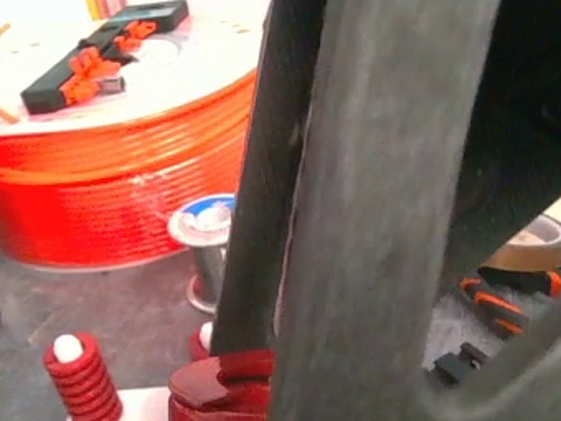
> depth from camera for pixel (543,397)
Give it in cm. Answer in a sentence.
That's 5.3 cm.
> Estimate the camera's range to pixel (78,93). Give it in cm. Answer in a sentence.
I'd estimate 51.6 cm.
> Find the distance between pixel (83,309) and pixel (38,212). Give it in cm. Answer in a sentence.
It's about 8.3 cm.
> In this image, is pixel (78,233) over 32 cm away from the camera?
yes
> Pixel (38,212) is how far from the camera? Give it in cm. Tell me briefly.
50.6 cm, roughly.
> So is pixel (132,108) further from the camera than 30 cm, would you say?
yes
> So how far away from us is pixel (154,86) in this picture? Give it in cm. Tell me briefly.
53.2 cm.
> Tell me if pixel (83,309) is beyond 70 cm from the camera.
no
